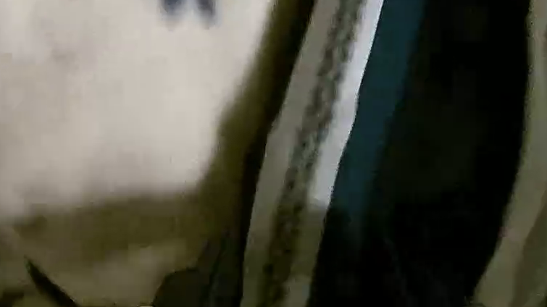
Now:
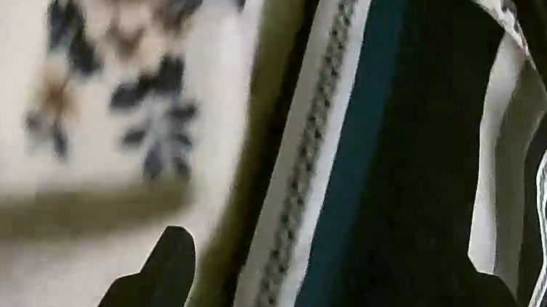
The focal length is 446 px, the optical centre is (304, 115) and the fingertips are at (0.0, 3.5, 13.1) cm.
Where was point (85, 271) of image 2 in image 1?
[82, 120]
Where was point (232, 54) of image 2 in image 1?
out of view
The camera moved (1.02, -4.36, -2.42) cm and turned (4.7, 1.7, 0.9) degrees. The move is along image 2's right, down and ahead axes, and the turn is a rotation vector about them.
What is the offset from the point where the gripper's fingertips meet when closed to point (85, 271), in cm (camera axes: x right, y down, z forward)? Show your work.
In image 1: (82, 120)
Lens distortion: too large to triangulate
Depth by eye ≈ 14.1 cm
Right of the camera ≈ -8.0 cm
Down from the camera ≈ 5.7 cm
Offset = (right, down, depth) - fingertips = (-8.0, 5.7, 14.1) - (0.0, 3.5, 13.1) = (-8.0, 2.2, 1.0) cm
Between the fingers? no
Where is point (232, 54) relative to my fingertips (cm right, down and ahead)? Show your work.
In image 1: out of view, so can't triangulate
Depth by eye ≈ 18.7 cm
Right of the camera = (x - centre x) × depth / focal length = (232 - 304) × 18.7 / 446 = -3.0 cm
Down from the camera = (y - centre y) × depth / focal length = (54 - 115) × 18.7 / 446 = -2.6 cm
Offset = (right, down, depth) - fingertips = (-3.0, -2.6, 18.7) - (0.0, 3.5, 13.1) = (-3.0, -6.1, 5.6) cm
Between the fingers? no
